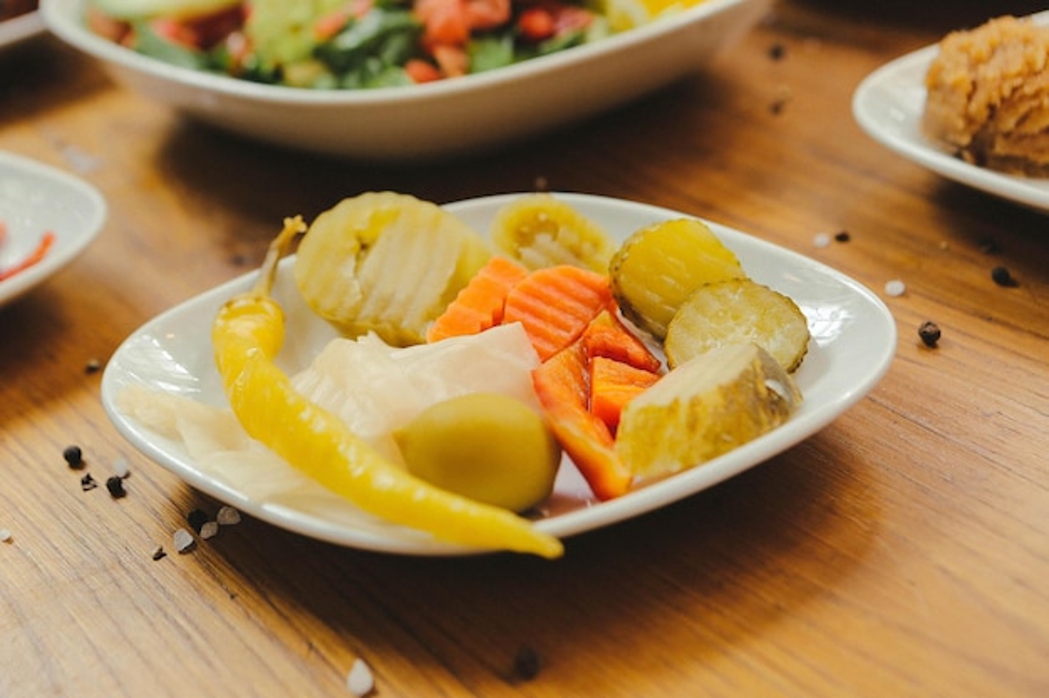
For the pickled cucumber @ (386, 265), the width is 3.9 cm.
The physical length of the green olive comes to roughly 3.4 cm.
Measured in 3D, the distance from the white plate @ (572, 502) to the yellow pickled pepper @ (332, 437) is 5.3 cm.
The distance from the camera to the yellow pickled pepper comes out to 34.7 cm.
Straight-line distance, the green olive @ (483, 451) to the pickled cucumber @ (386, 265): 9.1 cm.
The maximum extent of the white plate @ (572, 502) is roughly 18.1 cm.
